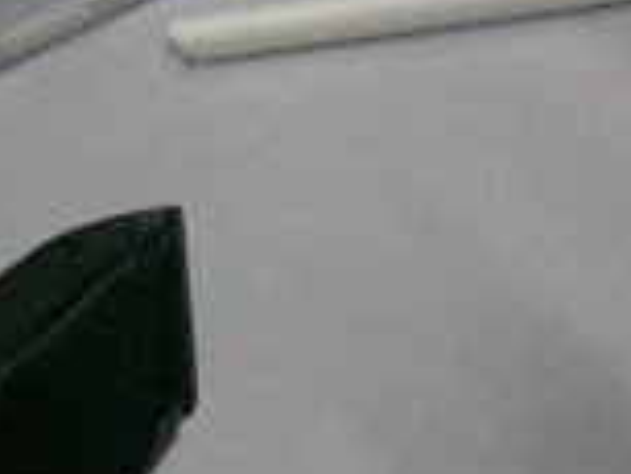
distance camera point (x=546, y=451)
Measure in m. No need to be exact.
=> about 0.16 metres
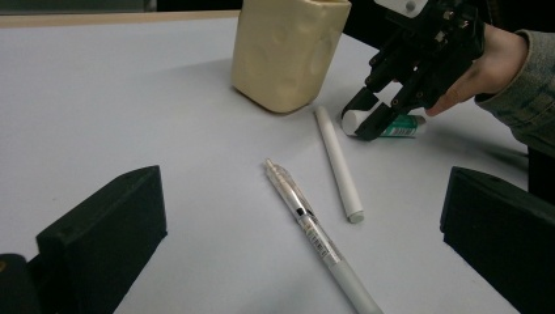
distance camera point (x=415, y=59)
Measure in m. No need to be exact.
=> about 0.28 metres
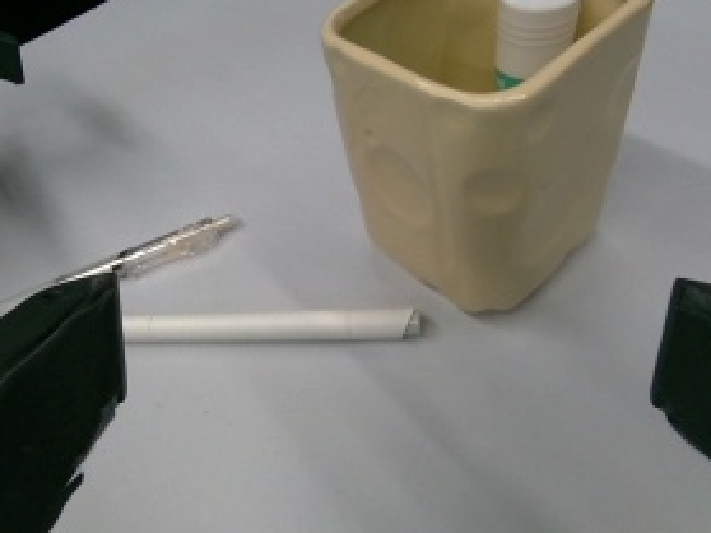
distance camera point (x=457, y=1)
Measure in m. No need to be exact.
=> about 0.21 metres
